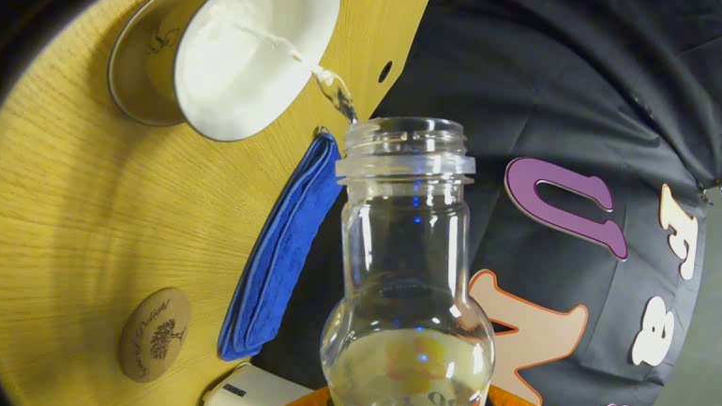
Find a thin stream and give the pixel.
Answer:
[335, 92]

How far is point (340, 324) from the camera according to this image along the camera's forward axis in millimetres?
86

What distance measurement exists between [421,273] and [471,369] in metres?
0.037

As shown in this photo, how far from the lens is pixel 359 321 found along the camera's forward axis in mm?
82

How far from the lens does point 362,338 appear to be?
0.079 metres

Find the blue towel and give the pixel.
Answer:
[282, 251]

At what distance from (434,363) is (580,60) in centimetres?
84.4

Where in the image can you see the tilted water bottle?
(407, 303)

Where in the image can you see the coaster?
(154, 335)

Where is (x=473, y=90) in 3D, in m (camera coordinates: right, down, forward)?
(0.214, -0.274, 0.550)

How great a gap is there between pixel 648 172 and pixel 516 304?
2.002 feet

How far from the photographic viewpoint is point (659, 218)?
1.753 feet

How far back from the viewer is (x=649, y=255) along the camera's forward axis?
53.7 centimetres

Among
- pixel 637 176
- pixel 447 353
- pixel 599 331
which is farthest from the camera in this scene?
pixel 637 176

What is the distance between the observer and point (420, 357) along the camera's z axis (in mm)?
71

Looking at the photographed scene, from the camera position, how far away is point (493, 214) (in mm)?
567

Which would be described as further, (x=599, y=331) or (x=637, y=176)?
(x=637, y=176)

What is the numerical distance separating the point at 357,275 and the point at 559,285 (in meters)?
0.613

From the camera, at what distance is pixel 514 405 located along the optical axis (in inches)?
3.23

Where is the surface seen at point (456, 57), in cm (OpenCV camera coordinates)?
(17.3, -34.9, 52.8)

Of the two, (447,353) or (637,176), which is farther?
(637,176)
